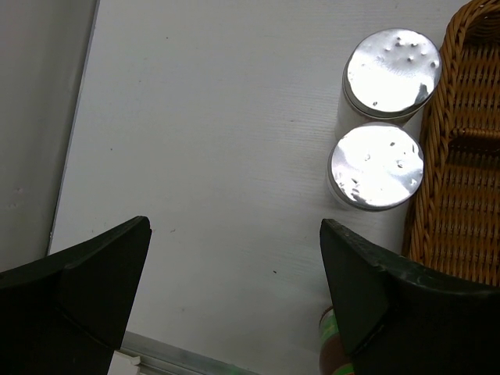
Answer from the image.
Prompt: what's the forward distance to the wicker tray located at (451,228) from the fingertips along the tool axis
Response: Approx. 86 mm

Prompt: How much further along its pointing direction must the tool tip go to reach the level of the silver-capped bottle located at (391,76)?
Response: Approx. 100 mm

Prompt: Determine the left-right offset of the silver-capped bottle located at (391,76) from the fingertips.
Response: 100 mm right

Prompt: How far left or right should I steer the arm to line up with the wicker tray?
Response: 216 mm right

